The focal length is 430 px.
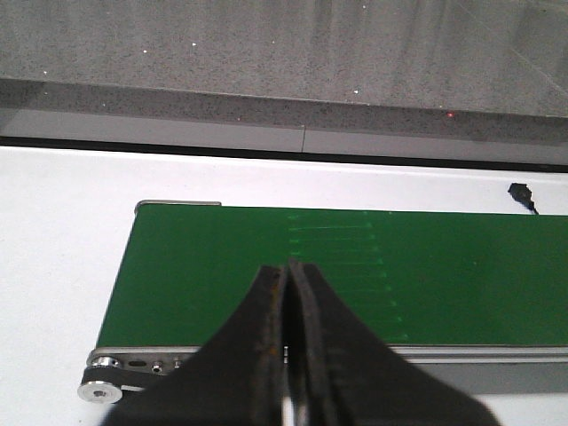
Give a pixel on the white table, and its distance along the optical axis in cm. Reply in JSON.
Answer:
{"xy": [63, 230], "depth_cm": 46.9}

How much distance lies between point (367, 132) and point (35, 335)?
437 mm

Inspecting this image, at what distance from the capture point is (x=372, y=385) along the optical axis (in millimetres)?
63

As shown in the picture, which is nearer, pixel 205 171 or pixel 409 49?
pixel 205 171

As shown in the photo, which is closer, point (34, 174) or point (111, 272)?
point (111, 272)

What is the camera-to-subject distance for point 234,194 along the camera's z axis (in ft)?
1.78

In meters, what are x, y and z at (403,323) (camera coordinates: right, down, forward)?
(0.091, 0.100, 0.335)

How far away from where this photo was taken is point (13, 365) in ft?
1.15

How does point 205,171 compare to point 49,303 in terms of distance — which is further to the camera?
point 205,171

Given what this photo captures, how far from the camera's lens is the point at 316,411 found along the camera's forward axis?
0.07 m

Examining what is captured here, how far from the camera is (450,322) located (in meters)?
0.34

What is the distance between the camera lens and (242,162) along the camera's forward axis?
597 millimetres

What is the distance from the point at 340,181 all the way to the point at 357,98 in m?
0.11

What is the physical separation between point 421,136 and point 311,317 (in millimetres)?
544

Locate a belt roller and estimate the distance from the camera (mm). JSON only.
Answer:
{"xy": [102, 390], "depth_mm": 281}

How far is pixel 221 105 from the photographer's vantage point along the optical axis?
552 millimetres

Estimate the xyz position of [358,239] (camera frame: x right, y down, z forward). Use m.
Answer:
(0.068, 0.042, 0.401)

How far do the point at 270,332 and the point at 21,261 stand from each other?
43.6 cm

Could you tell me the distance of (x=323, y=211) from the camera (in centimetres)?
42.6
